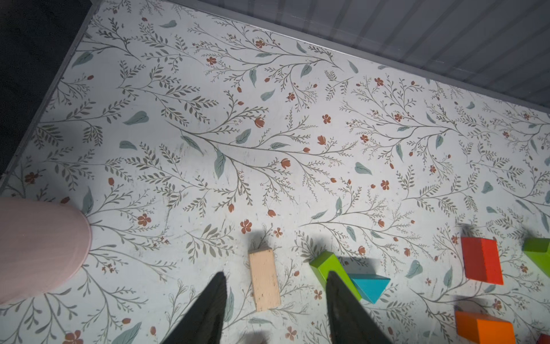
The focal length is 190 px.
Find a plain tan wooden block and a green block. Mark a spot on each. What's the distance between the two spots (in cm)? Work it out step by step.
Plain tan wooden block: pixel (262, 259), depth ≈ 22.8 cm
Green block: pixel (325, 263), depth ≈ 23.8 cm
Offset across the image ≈ 7.8 cm
Depth offset = 23.8 − 22.8 = 1.0 cm
Straight-line distance = √(offset across the image² + depth offset²) = √(7.8² + 1.0²) = 7.9 cm
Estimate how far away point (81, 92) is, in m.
0.264
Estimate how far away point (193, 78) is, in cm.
30.2
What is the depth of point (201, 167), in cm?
26.8
